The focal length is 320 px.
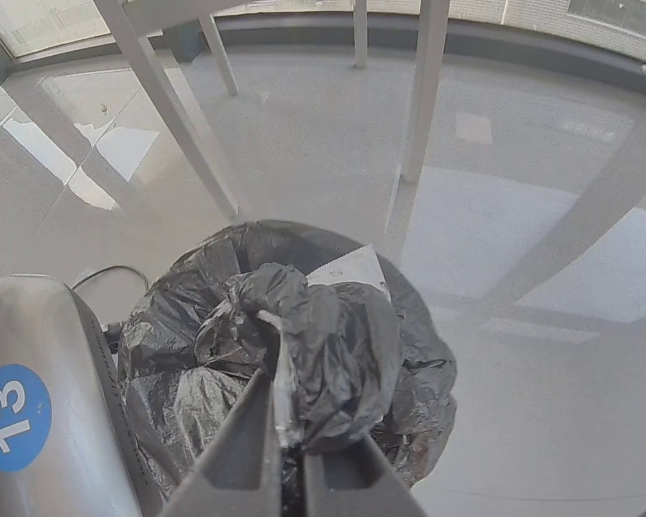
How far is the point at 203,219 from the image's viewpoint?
560mm

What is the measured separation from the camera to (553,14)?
55.4 cm

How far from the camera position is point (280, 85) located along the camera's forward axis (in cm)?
69.4

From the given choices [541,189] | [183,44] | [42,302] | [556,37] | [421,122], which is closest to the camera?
[42,302]

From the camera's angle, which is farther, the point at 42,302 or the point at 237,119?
the point at 237,119

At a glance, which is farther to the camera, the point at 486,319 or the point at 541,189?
the point at 541,189

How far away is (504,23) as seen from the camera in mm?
625

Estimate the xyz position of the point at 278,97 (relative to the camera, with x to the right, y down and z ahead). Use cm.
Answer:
(-10.0, -37.4, 67.6)

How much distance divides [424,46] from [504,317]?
0.383m

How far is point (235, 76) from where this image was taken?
0.733 meters

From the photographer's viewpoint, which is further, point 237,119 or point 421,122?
point 237,119

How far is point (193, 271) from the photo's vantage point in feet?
0.820

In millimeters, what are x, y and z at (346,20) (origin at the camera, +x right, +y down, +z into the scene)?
(77, -613, 686)

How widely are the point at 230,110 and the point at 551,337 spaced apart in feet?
2.531

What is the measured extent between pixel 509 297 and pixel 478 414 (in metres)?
0.173

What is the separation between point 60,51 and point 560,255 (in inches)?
70.56

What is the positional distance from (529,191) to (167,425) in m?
0.618

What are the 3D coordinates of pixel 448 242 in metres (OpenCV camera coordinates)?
(0.200, -0.022, 0.497)

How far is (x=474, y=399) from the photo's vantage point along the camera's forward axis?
40.2 cm

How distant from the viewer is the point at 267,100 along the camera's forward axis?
2.218 ft

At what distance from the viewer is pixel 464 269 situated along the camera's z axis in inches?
18.74

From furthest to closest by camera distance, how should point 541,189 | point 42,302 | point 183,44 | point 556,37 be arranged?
1. point 183,44
2. point 556,37
3. point 541,189
4. point 42,302

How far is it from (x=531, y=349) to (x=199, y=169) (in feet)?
1.811
